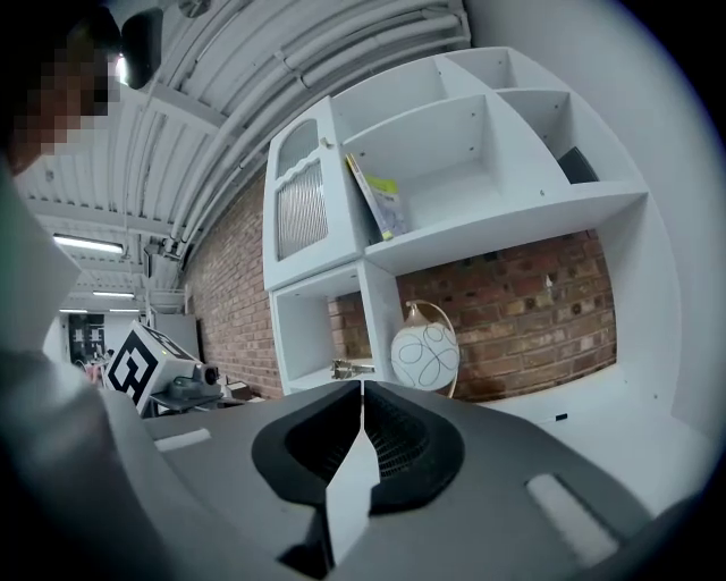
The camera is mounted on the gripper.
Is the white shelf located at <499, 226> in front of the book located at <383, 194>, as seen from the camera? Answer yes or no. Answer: yes
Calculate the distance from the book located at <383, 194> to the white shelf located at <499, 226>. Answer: roughly 31.4 cm
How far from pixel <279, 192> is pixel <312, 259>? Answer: roughly 29.4 cm
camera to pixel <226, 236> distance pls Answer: roughly 135.6 cm
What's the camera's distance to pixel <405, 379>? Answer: roughly 27.8 cm
